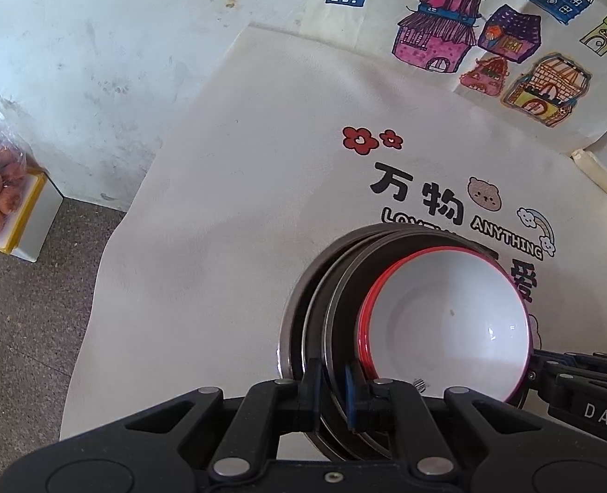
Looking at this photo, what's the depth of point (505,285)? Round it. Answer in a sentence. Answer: Point (505,285) has a depth from the camera of 16 cm.
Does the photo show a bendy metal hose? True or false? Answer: false
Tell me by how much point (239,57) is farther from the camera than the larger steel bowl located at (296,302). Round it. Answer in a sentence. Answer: In this image, point (239,57) is behind the larger steel bowl located at (296,302) by roughly 12 cm.
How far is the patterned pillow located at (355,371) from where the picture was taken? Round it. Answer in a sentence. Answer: The camera can't see the patterned pillow from here.
